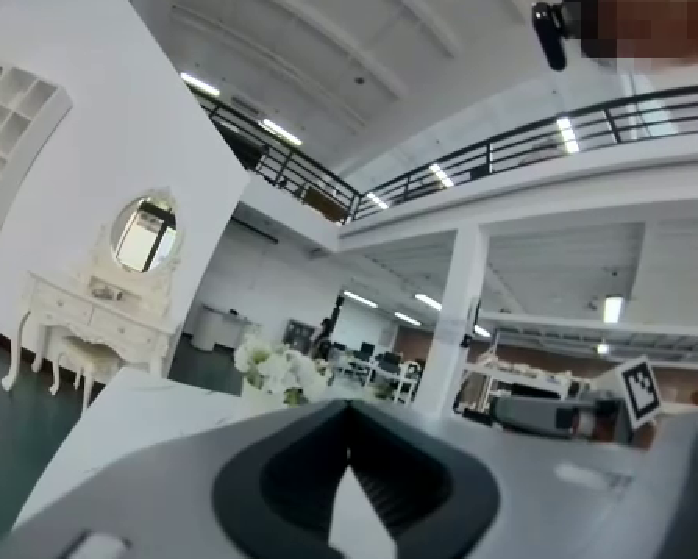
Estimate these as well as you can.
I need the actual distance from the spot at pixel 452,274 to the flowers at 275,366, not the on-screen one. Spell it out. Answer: seven feet
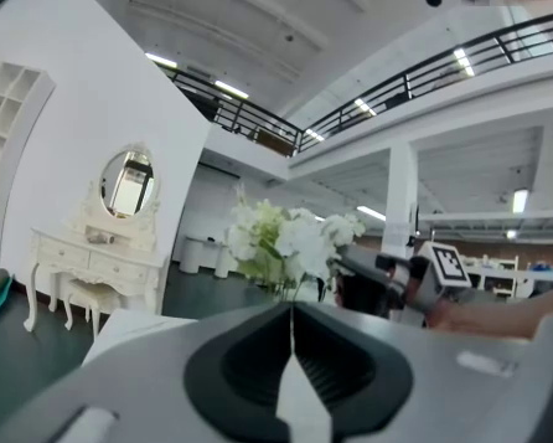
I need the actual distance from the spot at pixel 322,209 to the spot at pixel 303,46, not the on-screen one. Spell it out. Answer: fifteen feet
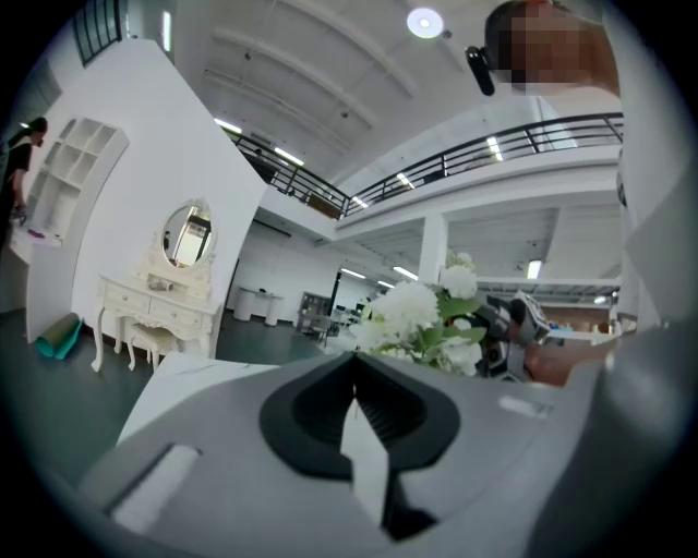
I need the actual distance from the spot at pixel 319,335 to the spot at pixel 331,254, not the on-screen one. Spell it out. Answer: eight feet
